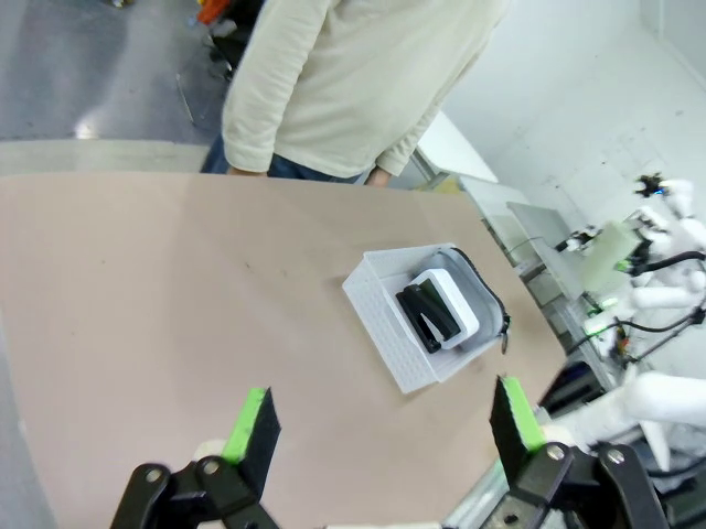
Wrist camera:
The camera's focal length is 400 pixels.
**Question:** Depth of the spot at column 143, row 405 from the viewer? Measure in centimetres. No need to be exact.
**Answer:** 34 centimeters, roughly.

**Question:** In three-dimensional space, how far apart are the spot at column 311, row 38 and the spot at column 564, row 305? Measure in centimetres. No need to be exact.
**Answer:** I'd say 189 centimeters.

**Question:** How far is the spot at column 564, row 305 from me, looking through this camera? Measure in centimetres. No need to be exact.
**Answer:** It's about 191 centimeters away.

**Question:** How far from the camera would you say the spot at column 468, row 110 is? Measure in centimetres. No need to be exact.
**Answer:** It's roughly 257 centimeters from the lens.

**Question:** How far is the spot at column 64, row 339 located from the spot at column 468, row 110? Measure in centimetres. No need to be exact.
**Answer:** About 277 centimeters.

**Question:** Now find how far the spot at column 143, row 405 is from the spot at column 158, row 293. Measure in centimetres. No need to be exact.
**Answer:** The distance is about 13 centimeters.

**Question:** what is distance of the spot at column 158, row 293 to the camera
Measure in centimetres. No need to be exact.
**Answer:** Roughly 42 centimeters.

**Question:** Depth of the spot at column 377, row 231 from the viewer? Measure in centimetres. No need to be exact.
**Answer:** 77 centimeters.

